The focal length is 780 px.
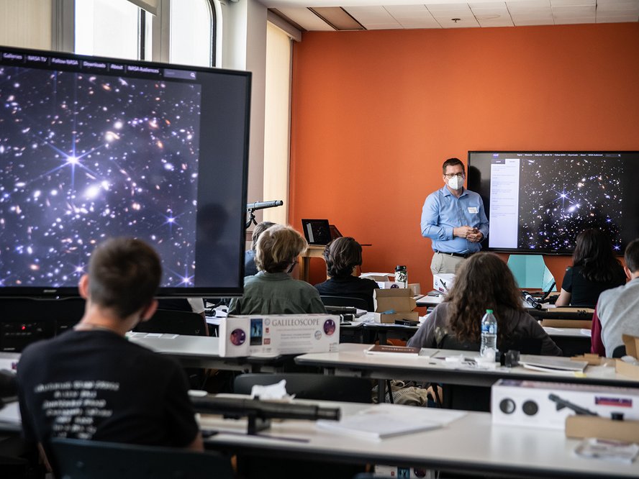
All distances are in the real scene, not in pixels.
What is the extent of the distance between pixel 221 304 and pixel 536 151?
425cm

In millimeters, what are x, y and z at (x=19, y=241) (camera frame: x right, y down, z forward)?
(-1158, 7, 3008)

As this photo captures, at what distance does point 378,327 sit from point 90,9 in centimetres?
305

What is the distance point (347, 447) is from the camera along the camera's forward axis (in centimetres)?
197

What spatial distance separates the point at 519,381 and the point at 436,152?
6406mm

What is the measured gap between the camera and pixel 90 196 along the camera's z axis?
121 inches

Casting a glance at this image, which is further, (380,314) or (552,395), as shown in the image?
(380,314)

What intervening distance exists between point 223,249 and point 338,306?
7.13 feet

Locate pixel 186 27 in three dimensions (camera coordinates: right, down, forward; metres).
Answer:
(-1.21, -1.93, 7.08)

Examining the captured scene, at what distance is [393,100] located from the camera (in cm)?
875

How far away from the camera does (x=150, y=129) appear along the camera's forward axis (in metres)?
3.14

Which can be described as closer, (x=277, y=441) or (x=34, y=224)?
(x=277, y=441)

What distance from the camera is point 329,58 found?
29.2 ft

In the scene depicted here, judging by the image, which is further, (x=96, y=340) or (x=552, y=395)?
(x=552, y=395)

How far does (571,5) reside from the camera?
7.57 meters

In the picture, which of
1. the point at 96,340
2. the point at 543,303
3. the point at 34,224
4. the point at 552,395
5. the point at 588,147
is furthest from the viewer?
the point at 588,147

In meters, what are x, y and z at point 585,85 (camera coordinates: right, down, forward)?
(2.79, -1.61, 8.22)

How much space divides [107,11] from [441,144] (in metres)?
4.12

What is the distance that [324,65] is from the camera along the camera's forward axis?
352 inches

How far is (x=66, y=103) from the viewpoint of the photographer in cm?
304

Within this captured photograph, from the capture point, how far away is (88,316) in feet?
6.27

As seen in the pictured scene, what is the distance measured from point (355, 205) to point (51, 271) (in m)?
6.09

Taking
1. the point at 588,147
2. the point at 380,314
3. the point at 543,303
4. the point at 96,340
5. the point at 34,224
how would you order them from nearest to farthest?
the point at 96,340 < the point at 34,224 < the point at 380,314 < the point at 543,303 < the point at 588,147
